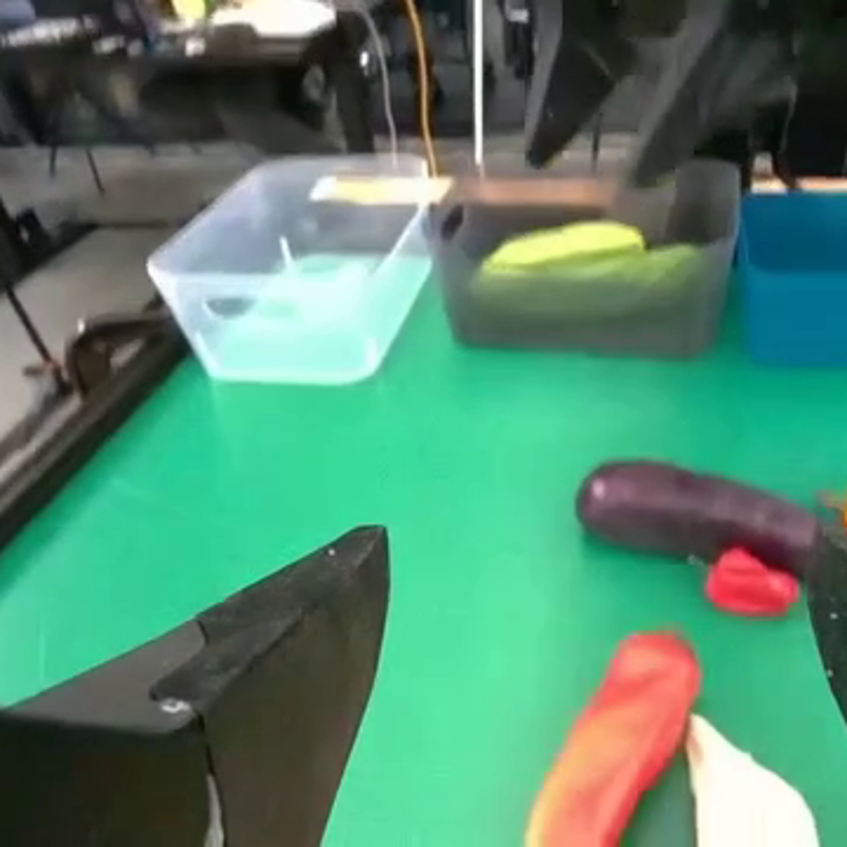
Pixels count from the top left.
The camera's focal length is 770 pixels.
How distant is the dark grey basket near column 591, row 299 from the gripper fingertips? approx. 38.5 centimetres
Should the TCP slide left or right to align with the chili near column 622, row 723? right
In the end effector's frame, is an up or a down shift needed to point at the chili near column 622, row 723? down
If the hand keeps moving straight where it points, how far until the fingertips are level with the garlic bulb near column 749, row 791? approx. 9.3 centimetres
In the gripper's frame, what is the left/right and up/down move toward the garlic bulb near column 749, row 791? right by 5.9 centimetres / down by 13.7 centimetres
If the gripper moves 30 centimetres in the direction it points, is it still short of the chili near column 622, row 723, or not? no
